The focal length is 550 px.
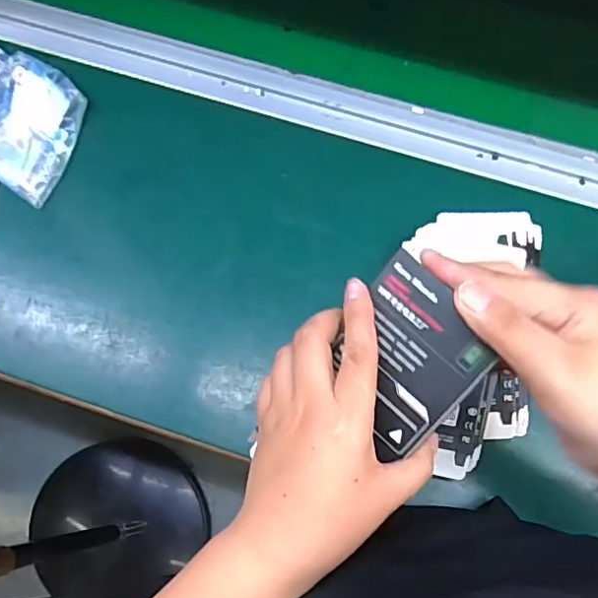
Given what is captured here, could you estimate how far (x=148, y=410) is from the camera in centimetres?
47.0

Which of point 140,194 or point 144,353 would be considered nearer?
point 144,353

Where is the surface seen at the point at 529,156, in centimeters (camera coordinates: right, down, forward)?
(20.2, -11.7, 50.4)

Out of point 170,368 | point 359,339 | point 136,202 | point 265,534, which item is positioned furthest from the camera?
point 136,202

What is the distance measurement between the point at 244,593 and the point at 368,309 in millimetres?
154

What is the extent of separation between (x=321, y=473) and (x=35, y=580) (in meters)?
1.12

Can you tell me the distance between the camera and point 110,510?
126.7cm

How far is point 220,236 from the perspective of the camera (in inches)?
20.29

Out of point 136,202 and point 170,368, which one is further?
point 136,202

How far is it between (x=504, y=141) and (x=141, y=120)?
0.32m

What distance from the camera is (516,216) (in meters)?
0.46

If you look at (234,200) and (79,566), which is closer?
(234,200)

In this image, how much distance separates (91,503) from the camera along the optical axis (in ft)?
4.11

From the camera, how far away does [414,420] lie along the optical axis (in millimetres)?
283

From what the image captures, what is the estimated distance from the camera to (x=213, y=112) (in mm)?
544

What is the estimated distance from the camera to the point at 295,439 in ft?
0.86

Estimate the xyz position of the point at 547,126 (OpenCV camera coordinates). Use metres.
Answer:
(0.220, -0.144, 0.516)

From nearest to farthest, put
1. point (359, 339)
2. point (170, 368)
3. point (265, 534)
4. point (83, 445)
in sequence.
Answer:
point (265, 534), point (359, 339), point (170, 368), point (83, 445)

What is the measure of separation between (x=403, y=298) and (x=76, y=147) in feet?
1.23

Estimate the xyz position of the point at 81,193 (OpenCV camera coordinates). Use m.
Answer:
(-0.190, -0.084, 0.540)

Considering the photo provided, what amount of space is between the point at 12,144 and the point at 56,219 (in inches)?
2.83

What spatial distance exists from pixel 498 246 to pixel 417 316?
19.2 cm

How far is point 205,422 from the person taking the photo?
18.11 inches
